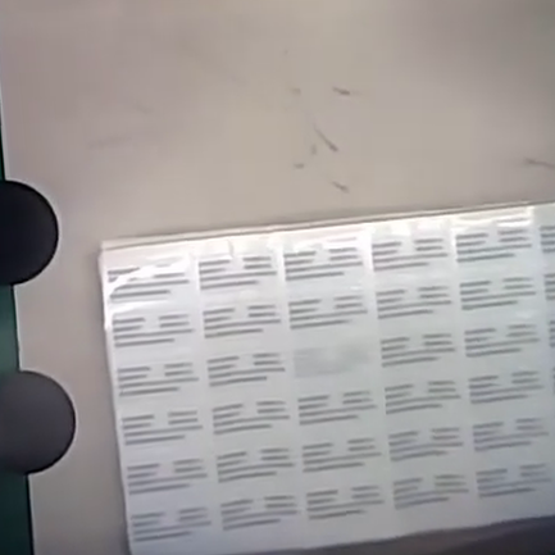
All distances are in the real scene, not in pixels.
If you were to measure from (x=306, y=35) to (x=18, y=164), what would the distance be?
119 millimetres

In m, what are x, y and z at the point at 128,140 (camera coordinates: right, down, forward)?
(-0.056, -0.052, 0.351)

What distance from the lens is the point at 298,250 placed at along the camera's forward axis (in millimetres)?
343

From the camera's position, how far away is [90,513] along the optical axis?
0.36m

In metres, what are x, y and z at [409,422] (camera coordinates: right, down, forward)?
(0.050, 0.055, 0.355)

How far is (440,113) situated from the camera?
1.172ft

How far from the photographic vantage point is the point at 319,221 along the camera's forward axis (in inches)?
13.83

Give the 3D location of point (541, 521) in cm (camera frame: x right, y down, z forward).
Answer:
(10.7, 9.8, 37.9)

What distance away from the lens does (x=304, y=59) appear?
349 mm

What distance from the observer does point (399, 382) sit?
35.2 cm

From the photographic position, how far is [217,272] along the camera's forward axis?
34.2 cm

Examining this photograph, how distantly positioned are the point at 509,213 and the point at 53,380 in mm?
183

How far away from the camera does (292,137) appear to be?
0.35 m

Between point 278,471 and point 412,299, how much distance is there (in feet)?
0.27

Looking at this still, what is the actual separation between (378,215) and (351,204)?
0.01m

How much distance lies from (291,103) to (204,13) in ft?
0.15

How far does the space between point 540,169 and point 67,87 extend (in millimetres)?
184

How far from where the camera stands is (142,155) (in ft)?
1.16
